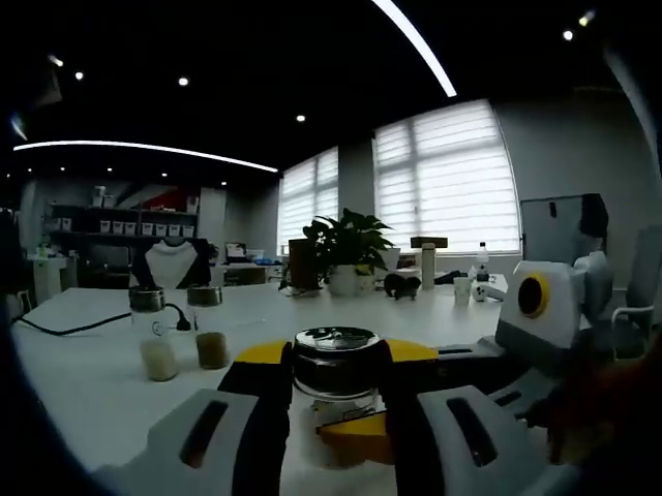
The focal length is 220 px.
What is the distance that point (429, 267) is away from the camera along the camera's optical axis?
97.9cm

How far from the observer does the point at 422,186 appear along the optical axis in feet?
7.565

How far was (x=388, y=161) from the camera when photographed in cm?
263.4

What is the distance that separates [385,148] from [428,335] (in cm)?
273.6

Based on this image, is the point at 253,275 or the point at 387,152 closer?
the point at 387,152

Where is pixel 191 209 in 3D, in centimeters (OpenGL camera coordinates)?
(-330.2, 81.9, -407.7)

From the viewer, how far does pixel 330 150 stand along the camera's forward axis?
3404mm

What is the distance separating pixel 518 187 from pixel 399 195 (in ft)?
4.672

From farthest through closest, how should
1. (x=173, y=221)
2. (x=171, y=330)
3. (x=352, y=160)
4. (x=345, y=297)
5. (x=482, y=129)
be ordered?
(x=173, y=221), (x=352, y=160), (x=482, y=129), (x=345, y=297), (x=171, y=330)

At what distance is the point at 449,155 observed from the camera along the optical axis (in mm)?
2057

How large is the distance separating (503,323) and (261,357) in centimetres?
16.2

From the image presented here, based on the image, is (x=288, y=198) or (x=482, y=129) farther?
(x=288, y=198)

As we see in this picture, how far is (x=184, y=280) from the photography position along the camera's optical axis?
876mm

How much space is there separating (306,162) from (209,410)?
13.643 ft

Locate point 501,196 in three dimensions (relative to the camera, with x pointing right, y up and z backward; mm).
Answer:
(1617, 481, -1669)

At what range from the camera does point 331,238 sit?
910 mm

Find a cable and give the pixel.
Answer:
(71, 330)

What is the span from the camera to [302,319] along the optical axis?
54.3 cm
